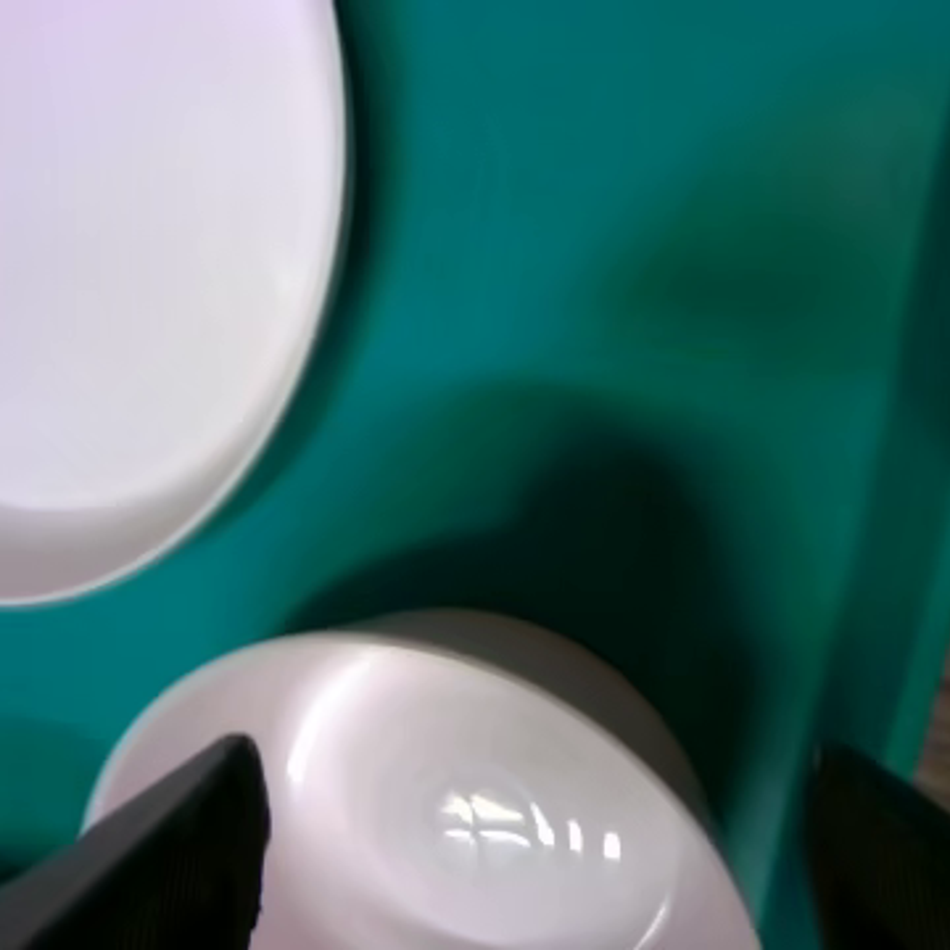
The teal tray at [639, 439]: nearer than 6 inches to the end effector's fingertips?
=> yes
